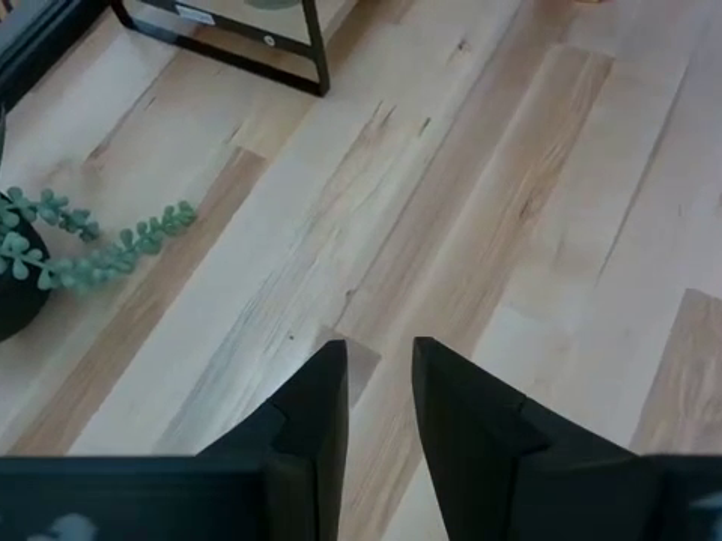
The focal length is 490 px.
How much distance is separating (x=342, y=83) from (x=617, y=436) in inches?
11.31

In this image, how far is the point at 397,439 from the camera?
0.26 meters

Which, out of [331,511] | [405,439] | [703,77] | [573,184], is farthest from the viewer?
[703,77]

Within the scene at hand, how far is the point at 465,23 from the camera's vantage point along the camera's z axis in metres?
0.38

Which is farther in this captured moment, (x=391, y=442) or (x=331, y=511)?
(x=391, y=442)

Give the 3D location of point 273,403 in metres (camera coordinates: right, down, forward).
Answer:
(-0.013, 0.020, 0.072)

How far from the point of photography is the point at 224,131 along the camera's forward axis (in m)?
0.35

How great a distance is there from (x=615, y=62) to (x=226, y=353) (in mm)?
329

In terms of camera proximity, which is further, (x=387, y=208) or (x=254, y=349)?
(x=387, y=208)

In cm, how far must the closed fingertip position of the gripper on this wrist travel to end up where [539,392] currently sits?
18.6

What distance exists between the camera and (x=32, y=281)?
271 millimetres

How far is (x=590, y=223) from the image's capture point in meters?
0.30

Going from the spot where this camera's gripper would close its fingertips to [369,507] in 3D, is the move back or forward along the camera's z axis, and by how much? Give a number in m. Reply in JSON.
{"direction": "forward", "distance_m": 0.138}

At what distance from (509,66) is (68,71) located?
1.154 feet

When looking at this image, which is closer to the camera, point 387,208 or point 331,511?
point 331,511

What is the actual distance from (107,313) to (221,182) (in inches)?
4.53

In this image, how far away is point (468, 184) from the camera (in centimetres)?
31.9

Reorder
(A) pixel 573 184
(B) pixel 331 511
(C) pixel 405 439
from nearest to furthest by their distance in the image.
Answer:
(B) pixel 331 511 → (C) pixel 405 439 → (A) pixel 573 184

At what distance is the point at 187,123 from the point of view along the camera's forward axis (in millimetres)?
358

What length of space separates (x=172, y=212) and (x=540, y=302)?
0.24 meters

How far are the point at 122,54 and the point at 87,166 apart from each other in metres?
0.11

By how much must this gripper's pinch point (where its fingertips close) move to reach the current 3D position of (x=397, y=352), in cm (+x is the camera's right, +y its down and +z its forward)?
(1.7, 2.7, 17.0)

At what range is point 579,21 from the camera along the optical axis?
1.202 feet

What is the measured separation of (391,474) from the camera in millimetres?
254

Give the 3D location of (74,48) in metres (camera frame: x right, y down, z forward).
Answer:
(-0.245, -0.190, 0.400)

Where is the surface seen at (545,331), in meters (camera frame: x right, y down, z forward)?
(0.102, 0.034, 0.278)

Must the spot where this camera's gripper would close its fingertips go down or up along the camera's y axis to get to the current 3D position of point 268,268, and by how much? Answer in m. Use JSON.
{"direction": "up", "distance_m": 0.022}
